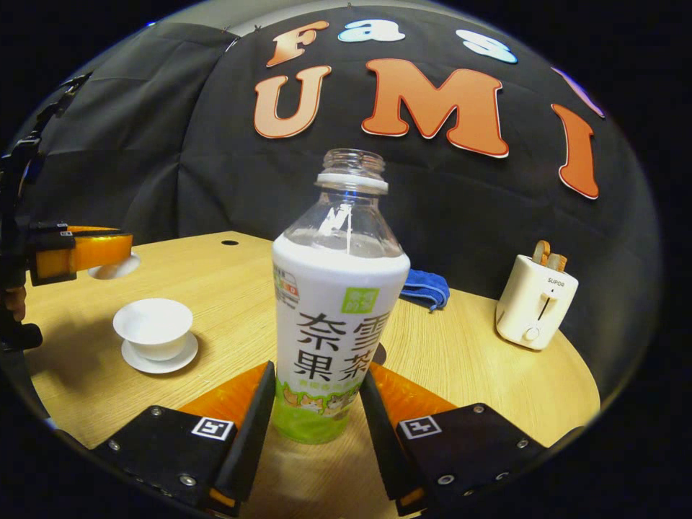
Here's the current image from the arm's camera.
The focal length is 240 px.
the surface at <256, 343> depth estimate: 9.5in
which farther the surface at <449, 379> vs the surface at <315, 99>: the surface at <315, 99>
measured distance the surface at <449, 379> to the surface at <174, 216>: 42.0in
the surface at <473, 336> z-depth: 12.6in
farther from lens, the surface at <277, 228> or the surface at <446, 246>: the surface at <277, 228>
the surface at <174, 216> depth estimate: 30.2in
